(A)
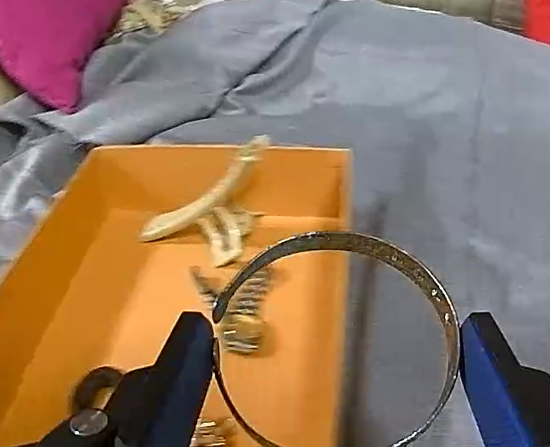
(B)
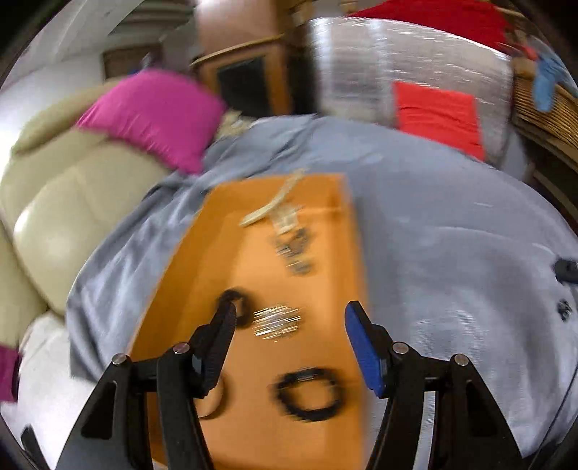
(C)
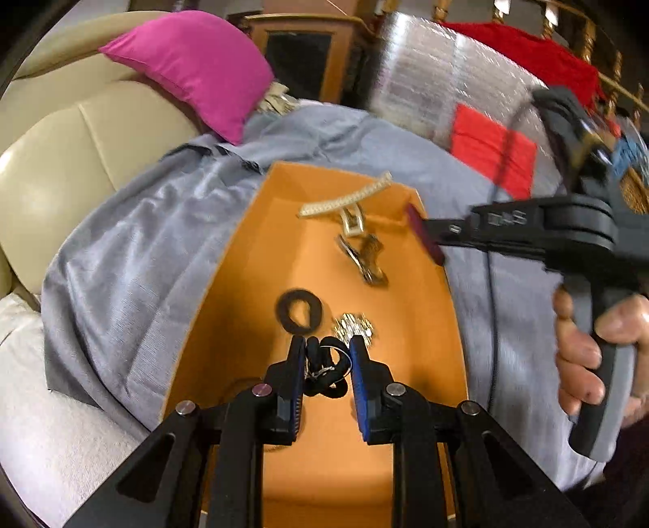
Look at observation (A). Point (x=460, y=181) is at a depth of 0.454 metres.
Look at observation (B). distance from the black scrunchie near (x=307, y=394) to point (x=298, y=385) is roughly 0.012 metres
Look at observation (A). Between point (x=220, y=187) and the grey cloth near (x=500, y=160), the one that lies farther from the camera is the grey cloth near (x=500, y=160).
